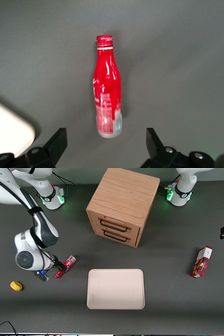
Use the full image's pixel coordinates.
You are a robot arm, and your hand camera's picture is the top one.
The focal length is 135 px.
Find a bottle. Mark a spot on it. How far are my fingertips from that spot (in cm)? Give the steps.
Where the fingertips would meet: at (105, 130), depth ≈ 15.5 cm
Bottle: at (107, 98), depth ≈ 22.7 cm
Forward = object depth - fingertip depth = 22.7 - 15.5 = 7.2 cm
Right of the fingertips ≈ -0.1 cm
Down from the fingertips ≈ -2.9 cm
Straight-line distance = √(forward² + right² + down²) = √(7.2² + (-0.1)² + (-2.9)²) = 7.8 cm
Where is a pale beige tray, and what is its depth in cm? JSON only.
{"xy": [14, 131], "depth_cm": 26.1}
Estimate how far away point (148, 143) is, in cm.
12.6
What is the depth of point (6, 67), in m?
0.232
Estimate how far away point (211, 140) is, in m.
0.377
